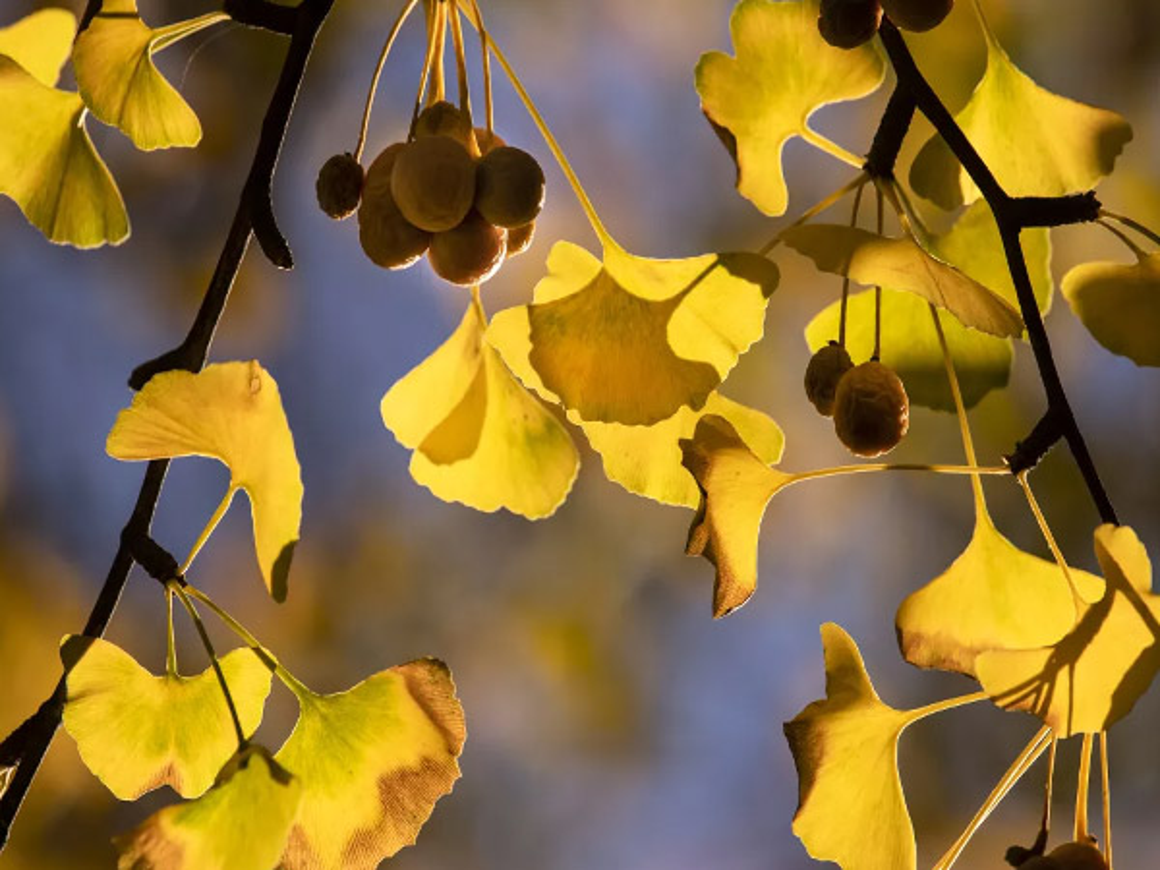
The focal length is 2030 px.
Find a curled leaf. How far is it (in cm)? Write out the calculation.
Pixel: (231, 439)
Edges: (161, 374), (298, 526)
Span in the image = √((298 − 161)² + (526 − 374)²) = 205 px
Physical span ≈ 5.1 cm
Depth = focal length × physical span ÷ span in the image = 2030 × 5.1 ÷ 205 = 50.5 cm
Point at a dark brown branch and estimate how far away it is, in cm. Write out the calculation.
Pixel: (1014, 250)
Edges: (890, 22), (1114, 521)
Span in the image = √((1114 − 890)² + (521 − 22)²) = 547 px
Physical span ≈ 12.7 cm
Depth = focal length × physical span ÷ span in the image = 2030 × 12.7 ÷ 547 = 47.1 cm
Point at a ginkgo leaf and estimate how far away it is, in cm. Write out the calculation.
Pixel: (635, 331)
Edges: (499, 350), (762, 308)
Span in the image = √((762 − 499)² + (350 − 308)²) = 266 px
Physical span ≈ 6.9 cm
Depth = focal length × physical span ÷ span in the image = 2030 × 6.9 ÷ 266 = 52.7 cm
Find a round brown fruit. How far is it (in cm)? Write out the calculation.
Pixel: (387, 219)
Edges: (376, 159), (397, 267)
Span in the image = √((397 − 376)² + (267 − 159)²) = 110 px
Physical span ≈ 2.9 cm
Depth = focal length × physical span ÷ span in the image = 2030 × 2.9 ÷ 110 = 53.5 cm
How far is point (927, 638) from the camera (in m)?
0.522
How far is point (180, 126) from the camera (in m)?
0.552
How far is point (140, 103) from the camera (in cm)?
54.5
